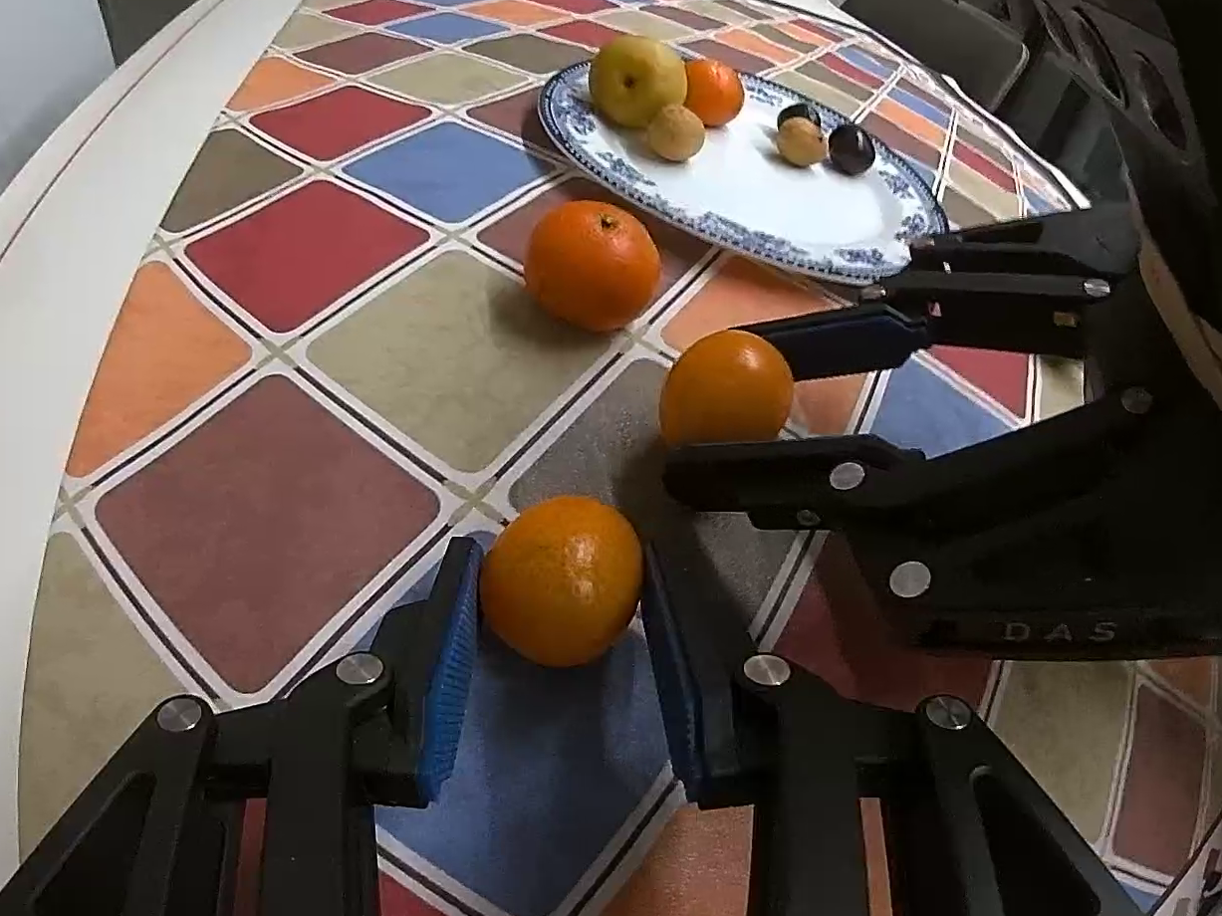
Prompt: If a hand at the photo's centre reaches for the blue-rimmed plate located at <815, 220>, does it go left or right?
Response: right

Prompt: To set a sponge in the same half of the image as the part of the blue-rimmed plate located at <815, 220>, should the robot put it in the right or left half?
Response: right

